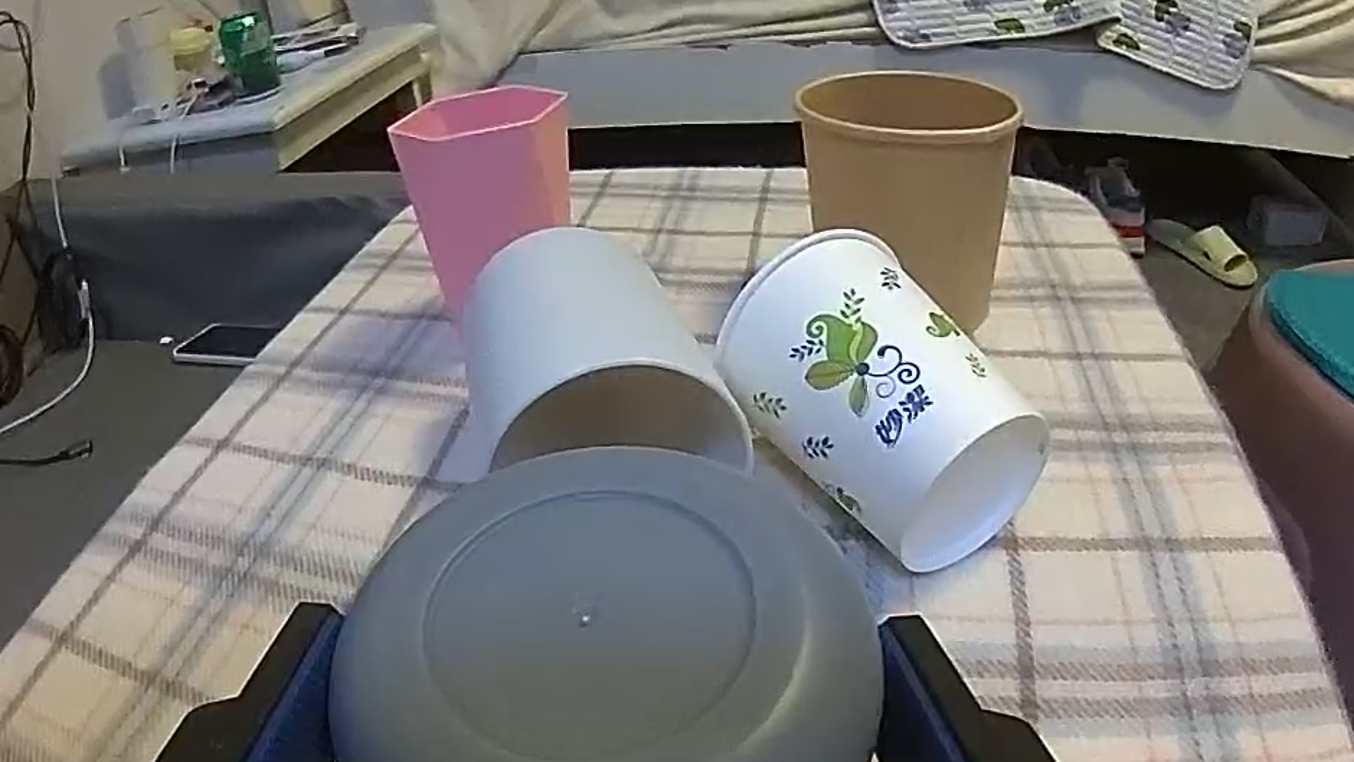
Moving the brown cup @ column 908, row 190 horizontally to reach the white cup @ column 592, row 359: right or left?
left
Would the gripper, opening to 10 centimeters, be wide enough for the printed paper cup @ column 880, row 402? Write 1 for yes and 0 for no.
1
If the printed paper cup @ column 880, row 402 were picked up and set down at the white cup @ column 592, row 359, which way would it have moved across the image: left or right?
left
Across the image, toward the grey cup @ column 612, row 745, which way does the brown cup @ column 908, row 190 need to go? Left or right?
left
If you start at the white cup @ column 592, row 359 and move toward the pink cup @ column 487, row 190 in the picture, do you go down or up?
up
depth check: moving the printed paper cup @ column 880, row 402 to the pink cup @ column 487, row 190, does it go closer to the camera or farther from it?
farther
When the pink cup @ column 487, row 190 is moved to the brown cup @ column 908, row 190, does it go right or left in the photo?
right
